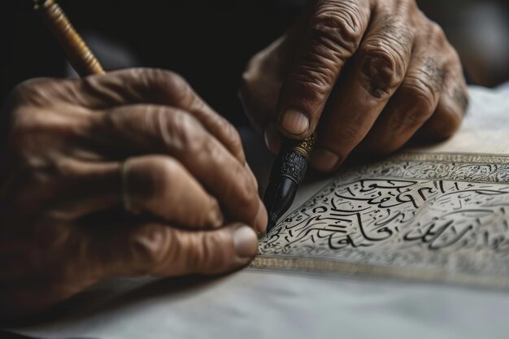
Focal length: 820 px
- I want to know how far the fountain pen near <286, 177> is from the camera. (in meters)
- 0.345 m
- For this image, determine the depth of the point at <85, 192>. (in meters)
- 0.275 m
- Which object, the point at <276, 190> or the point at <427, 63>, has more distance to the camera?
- The point at <427, 63>
